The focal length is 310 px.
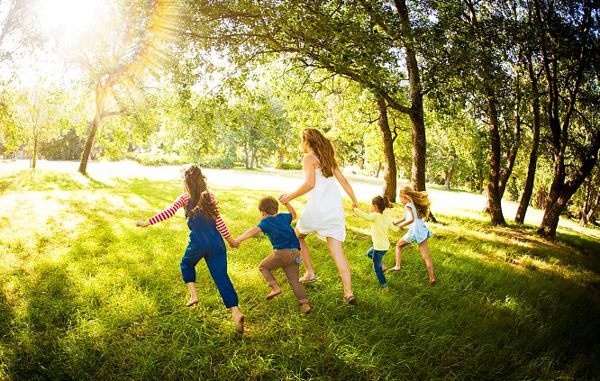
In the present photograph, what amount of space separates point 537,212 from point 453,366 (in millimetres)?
31715

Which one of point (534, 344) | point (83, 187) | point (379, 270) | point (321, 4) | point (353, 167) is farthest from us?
point (353, 167)

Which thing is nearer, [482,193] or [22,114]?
[22,114]

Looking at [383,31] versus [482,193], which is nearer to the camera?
[383,31]

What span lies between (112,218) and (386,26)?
9116 mm

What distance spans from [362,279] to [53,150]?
6140 centimetres

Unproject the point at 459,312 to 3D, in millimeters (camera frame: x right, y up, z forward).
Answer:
(2285, -1762, 4553)

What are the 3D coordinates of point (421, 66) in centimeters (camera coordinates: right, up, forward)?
(335, 345, 898)

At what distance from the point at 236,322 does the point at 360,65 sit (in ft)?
22.2

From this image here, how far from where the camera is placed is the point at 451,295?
5152 mm

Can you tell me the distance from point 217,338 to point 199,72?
8501mm

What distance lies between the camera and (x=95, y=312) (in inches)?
154

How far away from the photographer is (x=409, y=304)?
4.66 meters

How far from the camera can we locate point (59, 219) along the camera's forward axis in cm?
854

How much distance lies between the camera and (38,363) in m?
3.01

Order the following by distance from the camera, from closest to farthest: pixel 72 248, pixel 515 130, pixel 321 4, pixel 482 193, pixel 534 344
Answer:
1. pixel 534 344
2. pixel 72 248
3. pixel 321 4
4. pixel 515 130
5. pixel 482 193

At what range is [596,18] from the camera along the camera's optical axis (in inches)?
380

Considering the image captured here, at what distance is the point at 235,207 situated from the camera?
12116 millimetres

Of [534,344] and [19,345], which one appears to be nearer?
[19,345]

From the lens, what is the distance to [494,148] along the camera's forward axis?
12.4 meters

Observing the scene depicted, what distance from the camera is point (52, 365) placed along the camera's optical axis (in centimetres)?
299

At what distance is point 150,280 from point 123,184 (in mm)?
16209

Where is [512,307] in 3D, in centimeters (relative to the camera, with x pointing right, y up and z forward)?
(328, -182, 495)
